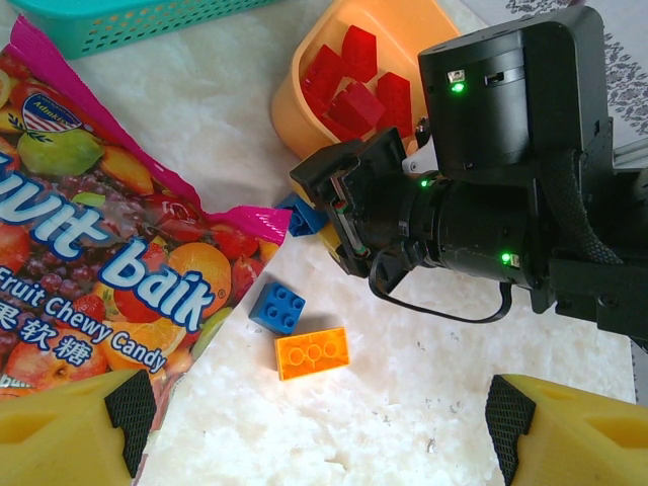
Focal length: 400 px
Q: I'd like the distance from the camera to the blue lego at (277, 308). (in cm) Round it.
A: 31 centimeters.
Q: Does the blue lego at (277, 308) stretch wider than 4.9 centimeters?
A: No.
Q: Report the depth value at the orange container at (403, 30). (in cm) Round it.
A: 46 centimeters.
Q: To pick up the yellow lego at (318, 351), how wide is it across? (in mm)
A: 31 millimeters.
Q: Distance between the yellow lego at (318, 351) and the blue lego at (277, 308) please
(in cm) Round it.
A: 5 centimeters.
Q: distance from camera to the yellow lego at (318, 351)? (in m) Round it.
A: 0.32 meters.
